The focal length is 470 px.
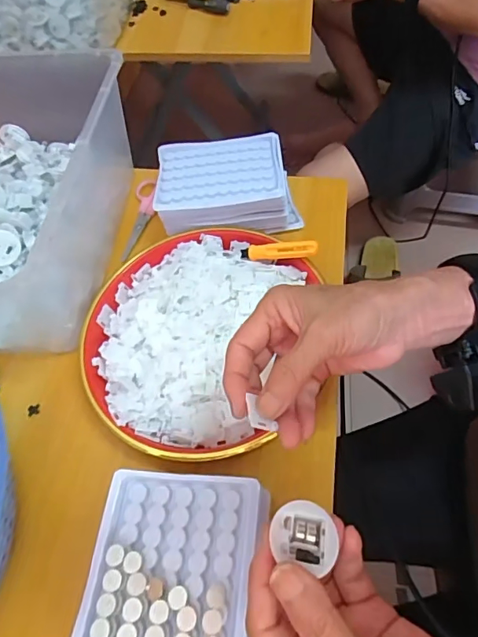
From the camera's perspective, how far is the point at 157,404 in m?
0.401

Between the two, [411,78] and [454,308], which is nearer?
[454,308]

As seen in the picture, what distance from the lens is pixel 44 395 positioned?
442mm

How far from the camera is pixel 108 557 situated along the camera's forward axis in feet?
1.027

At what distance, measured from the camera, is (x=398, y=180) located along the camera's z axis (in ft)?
2.669

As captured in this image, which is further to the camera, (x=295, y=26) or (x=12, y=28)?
(x=295, y=26)

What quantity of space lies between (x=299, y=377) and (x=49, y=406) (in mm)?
263

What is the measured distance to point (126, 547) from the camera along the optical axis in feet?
1.046

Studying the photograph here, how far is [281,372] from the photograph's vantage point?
272 millimetres

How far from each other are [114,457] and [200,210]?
235 mm

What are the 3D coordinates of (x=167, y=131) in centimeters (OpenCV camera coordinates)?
(-16.2, -42.9, 104.8)

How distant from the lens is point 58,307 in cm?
45.5

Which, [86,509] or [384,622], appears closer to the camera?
[384,622]

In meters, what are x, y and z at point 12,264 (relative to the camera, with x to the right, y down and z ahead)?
(-0.211, -0.053, 0.461)

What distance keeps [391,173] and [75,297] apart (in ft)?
1.917

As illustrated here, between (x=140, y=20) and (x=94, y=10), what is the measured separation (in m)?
0.071

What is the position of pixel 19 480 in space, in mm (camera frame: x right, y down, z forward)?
(-174, 126, 420)

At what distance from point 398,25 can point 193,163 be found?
0.509 metres

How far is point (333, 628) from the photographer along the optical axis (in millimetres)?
212

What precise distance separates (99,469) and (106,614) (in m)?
0.149

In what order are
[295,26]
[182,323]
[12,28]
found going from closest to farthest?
[182,323] → [12,28] → [295,26]

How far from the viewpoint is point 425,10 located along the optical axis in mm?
671

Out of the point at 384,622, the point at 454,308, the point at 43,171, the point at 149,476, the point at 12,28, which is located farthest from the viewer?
the point at 12,28
